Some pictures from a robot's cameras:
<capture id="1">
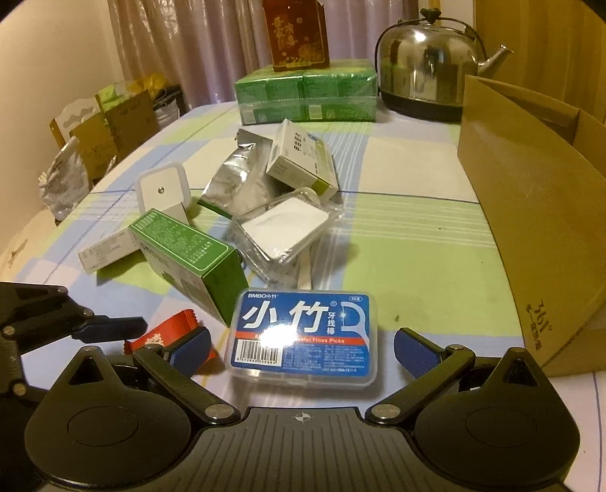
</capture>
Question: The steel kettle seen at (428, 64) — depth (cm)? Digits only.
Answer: 40.1

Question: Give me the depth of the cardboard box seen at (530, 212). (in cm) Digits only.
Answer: 15.4

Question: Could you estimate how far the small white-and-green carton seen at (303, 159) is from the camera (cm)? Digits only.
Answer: 27.5

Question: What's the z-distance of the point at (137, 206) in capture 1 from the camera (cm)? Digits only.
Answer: 34.4

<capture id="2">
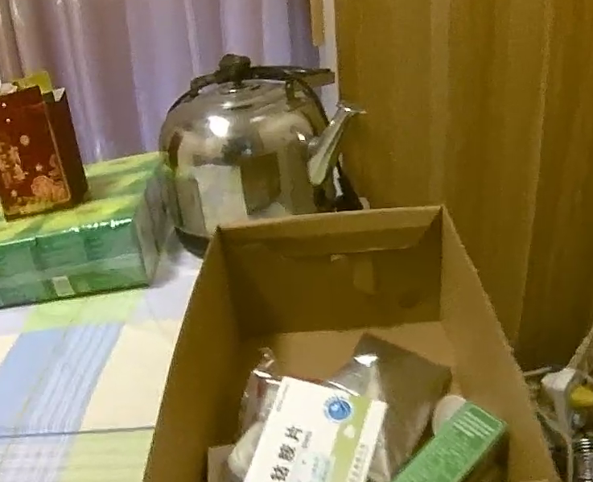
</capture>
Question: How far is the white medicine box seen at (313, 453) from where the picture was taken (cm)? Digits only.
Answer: 34.7

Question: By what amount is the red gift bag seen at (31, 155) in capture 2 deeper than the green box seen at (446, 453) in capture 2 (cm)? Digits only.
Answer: 37.2

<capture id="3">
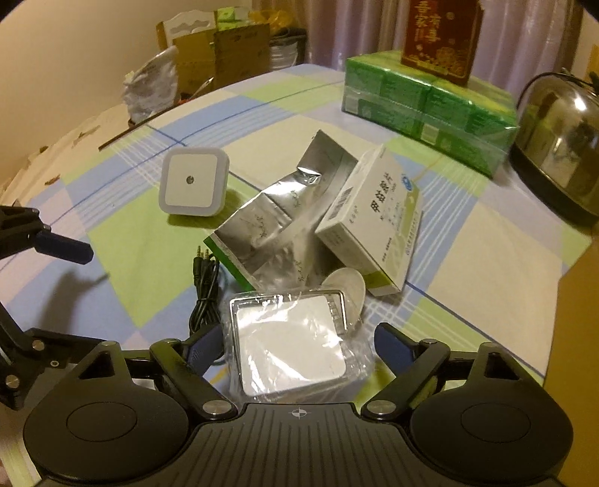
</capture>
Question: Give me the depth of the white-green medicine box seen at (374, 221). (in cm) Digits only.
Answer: 18.8

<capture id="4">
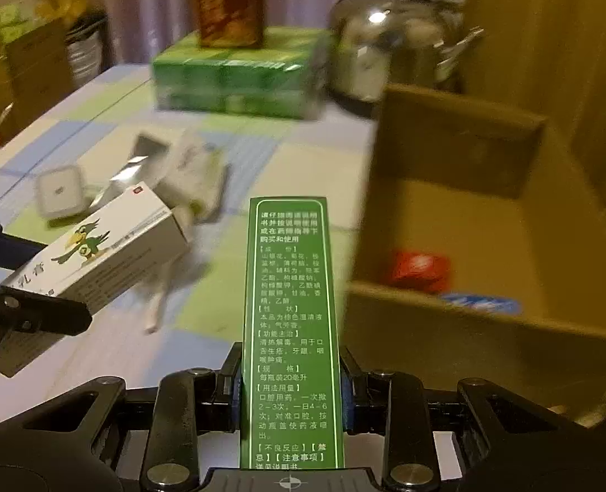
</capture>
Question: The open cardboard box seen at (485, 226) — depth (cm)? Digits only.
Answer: 47.0

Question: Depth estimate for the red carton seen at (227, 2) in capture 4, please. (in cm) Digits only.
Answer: 57.3

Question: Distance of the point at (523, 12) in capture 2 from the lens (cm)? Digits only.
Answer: 77.1

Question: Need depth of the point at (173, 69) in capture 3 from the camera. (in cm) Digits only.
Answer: 84.8

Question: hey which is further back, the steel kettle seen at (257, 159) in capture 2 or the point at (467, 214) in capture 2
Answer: point at (467, 214) in capture 2

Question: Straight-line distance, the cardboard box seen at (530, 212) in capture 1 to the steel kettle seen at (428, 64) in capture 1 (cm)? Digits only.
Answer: 42.4

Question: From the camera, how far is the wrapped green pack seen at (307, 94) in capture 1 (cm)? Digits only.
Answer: 44.1

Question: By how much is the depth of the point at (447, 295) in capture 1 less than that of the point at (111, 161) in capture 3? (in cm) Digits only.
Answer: 13.0

